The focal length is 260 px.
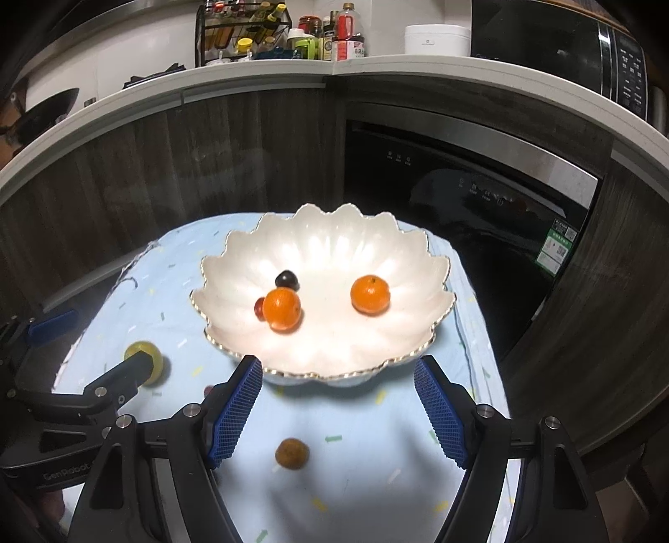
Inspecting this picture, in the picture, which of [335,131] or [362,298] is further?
[335,131]

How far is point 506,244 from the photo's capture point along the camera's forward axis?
1.198 ft

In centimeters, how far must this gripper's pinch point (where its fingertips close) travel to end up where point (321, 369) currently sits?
11.6

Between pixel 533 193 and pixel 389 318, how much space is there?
0.980 feet

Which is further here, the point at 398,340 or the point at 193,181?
the point at 193,181

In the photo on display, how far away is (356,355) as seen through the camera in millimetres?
253

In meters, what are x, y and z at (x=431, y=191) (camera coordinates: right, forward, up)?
(0.187, 0.464, 0.192)

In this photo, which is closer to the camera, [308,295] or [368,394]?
[368,394]

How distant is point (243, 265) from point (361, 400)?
0.225 metres

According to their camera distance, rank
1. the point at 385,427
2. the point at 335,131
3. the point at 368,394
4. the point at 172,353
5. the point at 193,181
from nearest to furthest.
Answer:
the point at 385,427 < the point at 368,394 < the point at 172,353 < the point at 193,181 < the point at 335,131

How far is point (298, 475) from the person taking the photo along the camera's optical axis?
16.9 centimetres

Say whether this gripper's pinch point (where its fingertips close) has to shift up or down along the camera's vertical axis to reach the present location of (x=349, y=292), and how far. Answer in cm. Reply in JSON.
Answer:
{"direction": "up", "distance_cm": 3.1}

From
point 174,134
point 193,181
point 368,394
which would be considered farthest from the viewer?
point 193,181

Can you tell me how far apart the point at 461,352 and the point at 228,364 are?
255 mm

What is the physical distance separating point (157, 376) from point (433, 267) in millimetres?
332

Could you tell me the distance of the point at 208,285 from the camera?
0.263 meters

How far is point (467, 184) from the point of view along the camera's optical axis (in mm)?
385

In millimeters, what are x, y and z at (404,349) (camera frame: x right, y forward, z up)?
(60, 221, -55)

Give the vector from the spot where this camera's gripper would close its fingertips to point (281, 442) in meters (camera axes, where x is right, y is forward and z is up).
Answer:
(-0.047, 0.051, -0.090)

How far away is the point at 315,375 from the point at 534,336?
414mm

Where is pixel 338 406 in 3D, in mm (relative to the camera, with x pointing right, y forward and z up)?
(0, 219, -109)

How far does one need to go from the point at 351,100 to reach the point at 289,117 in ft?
0.529

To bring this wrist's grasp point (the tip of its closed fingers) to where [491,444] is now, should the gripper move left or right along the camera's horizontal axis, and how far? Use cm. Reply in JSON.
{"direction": "right", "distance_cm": 4.4}

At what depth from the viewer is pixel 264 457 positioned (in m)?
0.179

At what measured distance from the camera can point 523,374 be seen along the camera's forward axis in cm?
39.8

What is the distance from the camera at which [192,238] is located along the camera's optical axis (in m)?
0.432

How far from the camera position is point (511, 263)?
367 millimetres
